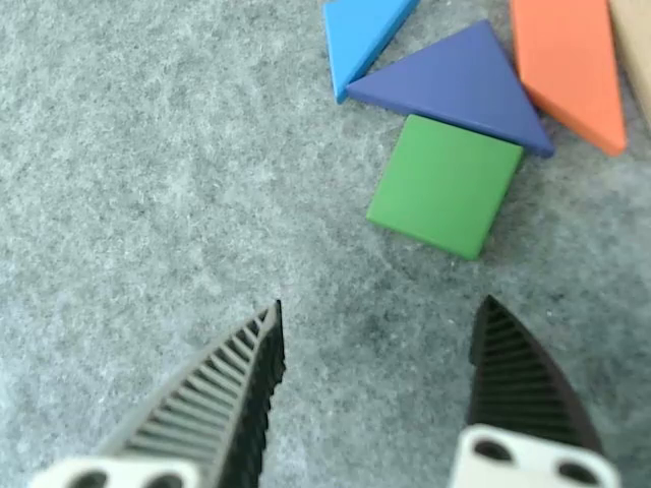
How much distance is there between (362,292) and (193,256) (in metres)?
0.06

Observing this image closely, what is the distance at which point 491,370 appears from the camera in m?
0.09

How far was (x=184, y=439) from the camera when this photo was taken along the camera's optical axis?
0.267 feet

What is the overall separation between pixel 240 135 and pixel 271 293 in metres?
0.06

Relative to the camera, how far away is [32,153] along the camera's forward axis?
17.2 centimetres

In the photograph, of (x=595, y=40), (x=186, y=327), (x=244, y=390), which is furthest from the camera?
(x=186, y=327)

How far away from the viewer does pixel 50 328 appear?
0.524 ft

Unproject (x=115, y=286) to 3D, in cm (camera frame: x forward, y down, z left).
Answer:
(15.6, 1.6, 6.7)

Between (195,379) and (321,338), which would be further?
(321,338)

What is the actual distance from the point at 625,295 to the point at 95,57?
19.2cm

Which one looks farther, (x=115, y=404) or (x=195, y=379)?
(x=115, y=404)

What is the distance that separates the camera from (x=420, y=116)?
0.424 feet

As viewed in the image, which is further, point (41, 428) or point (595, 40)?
point (41, 428)

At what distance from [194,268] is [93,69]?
89mm

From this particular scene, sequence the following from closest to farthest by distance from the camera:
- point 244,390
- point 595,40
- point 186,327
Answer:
point 244,390, point 595,40, point 186,327

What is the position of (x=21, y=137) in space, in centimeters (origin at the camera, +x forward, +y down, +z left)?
(17.4, -3.8, 11.0)

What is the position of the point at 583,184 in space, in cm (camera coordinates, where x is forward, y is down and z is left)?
(12.5, -1.4, -7.2)

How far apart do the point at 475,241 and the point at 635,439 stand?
0.06 meters

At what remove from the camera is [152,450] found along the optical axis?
0.260 feet

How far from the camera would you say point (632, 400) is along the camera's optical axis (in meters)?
0.12

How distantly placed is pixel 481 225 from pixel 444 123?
1.15 inches

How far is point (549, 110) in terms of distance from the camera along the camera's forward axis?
12.2 centimetres

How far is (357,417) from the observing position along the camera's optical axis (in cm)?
13.0
